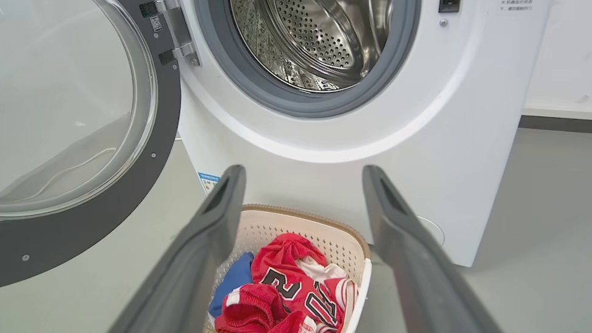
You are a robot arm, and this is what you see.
What distance is the spot at column 119, row 289 from the camera at?
68.0 centimeters.
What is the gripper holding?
The gripper isn't holding anything.
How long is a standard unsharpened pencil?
About 19 cm
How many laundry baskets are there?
There is one laundry basket.
distance camera the metal hinge seen at column 173, row 20
49.0 centimeters.
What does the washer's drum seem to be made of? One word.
Metal
